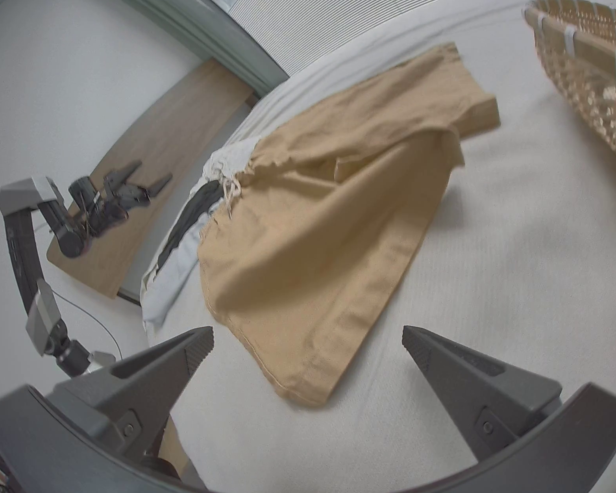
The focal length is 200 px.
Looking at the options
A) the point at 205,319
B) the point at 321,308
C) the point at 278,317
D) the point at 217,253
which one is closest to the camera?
the point at 321,308

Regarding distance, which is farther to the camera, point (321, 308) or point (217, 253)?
point (217, 253)

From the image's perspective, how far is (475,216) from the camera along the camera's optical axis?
112 mm

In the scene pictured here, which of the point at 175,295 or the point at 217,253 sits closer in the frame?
the point at 217,253

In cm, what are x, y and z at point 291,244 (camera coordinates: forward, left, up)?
(16.9, 1.4, 0.1)

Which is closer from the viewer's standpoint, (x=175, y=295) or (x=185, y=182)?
(x=175, y=295)

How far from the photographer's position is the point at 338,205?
5.79 inches

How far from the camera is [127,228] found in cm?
74.3

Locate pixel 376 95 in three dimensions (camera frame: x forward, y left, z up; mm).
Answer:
(226, -95, 203)

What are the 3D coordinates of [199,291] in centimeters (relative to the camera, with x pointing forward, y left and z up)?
(34.4, 19.7, -8.5)

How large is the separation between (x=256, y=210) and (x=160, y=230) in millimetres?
845

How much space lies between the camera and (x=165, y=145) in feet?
2.741

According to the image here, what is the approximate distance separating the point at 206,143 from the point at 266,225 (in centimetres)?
102.3

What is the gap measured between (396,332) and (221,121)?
1.327 m

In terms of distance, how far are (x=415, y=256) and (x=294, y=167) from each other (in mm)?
191

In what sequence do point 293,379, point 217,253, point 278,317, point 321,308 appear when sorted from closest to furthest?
point 293,379 < point 321,308 < point 278,317 < point 217,253

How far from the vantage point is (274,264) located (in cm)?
18.2

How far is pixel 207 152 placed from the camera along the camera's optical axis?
1.005 meters

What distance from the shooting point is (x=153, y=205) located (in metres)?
0.831

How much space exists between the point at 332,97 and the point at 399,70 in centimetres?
16.3

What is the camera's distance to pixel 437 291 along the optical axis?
11.2cm

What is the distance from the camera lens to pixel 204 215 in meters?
0.477

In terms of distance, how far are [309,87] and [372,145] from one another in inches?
20.88
